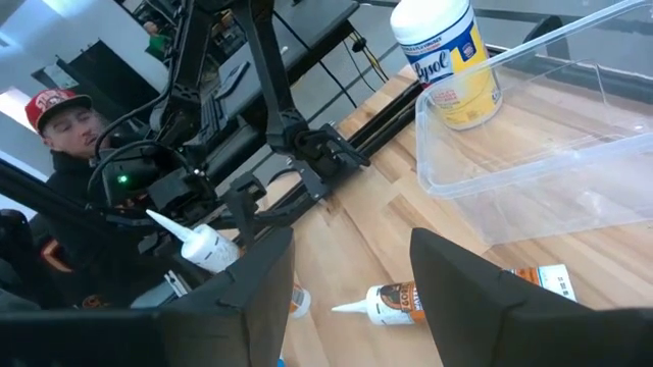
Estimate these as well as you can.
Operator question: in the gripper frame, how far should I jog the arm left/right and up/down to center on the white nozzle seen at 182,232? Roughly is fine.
Move 19 centimeters to the left and 14 centimeters down.
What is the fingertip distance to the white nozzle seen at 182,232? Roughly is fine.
Close to 35 centimeters.
